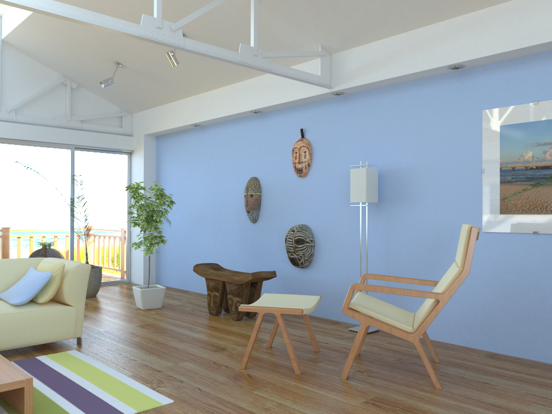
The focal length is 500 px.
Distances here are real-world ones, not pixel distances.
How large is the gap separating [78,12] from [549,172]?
3.31 metres

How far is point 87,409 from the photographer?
265 centimetres

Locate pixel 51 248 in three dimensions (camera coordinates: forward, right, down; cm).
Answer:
(685, -304, 57)

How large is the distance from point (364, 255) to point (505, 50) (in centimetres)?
209

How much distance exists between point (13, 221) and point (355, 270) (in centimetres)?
452

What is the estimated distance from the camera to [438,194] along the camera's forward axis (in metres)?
4.16

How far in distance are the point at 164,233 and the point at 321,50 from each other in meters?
3.83

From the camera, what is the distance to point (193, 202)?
680cm

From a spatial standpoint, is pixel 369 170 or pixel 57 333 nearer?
pixel 57 333

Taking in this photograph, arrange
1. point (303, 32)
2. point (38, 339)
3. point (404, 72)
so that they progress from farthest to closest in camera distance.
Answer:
point (303, 32) > point (404, 72) > point (38, 339)

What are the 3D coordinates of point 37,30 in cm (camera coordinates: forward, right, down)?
(594, -279, -206)

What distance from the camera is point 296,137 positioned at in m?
5.38

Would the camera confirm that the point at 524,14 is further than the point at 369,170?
No

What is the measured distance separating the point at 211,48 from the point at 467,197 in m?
2.30

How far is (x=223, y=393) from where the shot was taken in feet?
9.59

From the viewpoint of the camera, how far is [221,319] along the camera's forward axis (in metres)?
4.99

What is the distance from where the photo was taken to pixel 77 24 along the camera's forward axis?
18.2ft

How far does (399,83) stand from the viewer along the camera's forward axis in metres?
4.45

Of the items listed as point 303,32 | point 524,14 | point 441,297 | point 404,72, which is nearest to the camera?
point 441,297

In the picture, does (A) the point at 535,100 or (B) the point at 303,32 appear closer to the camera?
(A) the point at 535,100

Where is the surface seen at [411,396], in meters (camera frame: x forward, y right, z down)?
(2.88, 0.78, 1.09)

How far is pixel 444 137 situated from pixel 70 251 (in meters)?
5.26

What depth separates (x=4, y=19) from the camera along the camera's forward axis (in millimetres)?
6339
